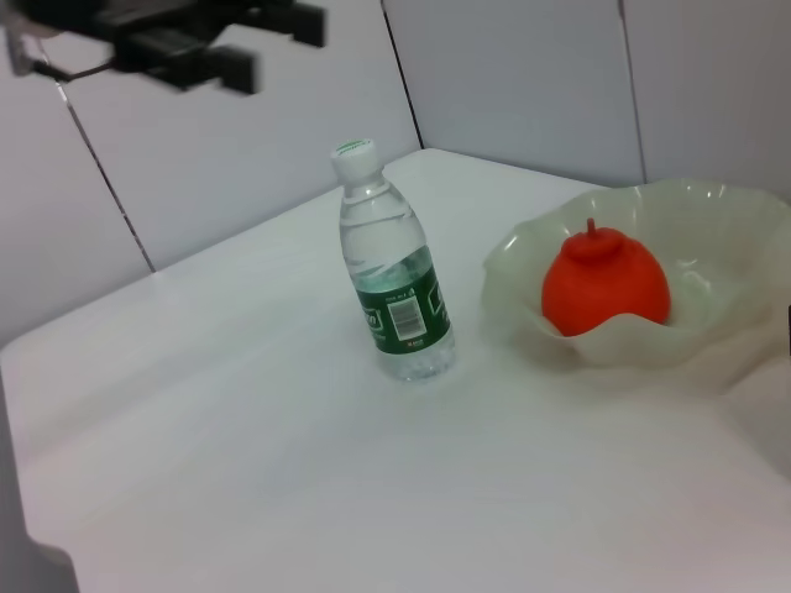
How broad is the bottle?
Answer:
2 inches
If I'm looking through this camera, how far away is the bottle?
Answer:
20 inches
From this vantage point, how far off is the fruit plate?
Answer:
23 inches
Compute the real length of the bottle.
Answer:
7 inches
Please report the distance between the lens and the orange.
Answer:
20 inches
